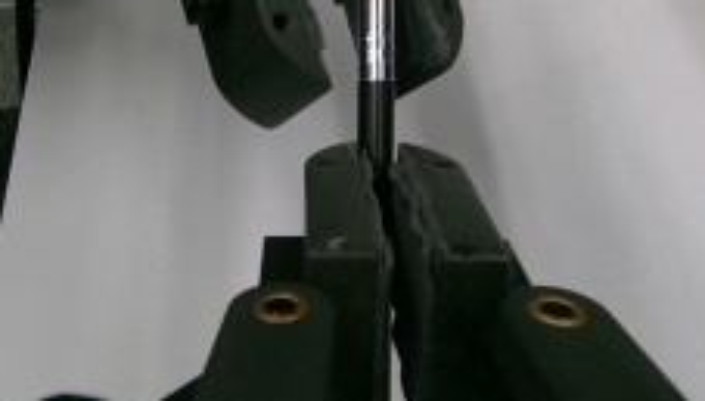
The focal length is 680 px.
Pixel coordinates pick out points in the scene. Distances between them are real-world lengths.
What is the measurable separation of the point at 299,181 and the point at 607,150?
101 mm

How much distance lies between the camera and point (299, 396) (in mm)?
62

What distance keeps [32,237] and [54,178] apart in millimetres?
20

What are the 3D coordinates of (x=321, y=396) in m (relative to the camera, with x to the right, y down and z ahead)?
(-0.003, 0.017, 0.062)

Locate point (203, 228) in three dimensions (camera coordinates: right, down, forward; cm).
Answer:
(-4.4, 0.8, 19.6)

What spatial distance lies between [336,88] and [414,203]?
0.461 ft

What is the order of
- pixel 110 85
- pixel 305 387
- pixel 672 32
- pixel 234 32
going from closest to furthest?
pixel 305 387, pixel 234 32, pixel 110 85, pixel 672 32

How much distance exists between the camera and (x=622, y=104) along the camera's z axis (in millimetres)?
235

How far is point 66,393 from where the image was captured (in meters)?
0.169

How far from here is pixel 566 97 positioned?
9.23 inches

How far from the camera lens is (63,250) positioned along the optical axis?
0.615 ft

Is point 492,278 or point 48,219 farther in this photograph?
point 48,219

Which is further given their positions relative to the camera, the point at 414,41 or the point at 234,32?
the point at 414,41

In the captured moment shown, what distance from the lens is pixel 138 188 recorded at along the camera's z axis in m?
0.201

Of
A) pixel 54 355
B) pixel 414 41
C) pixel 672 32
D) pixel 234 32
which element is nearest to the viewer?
pixel 234 32

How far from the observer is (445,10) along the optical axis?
12.7 cm

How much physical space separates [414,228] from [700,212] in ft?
0.528

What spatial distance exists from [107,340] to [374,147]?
107 millimetres

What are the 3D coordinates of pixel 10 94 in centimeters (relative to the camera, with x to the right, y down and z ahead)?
(-45.9, -14.1, 86.8)

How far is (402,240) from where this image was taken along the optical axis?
0.091 m

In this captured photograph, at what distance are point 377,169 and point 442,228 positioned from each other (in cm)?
2.5

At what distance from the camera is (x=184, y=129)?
0.213 meters

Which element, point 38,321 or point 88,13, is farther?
point 88,13
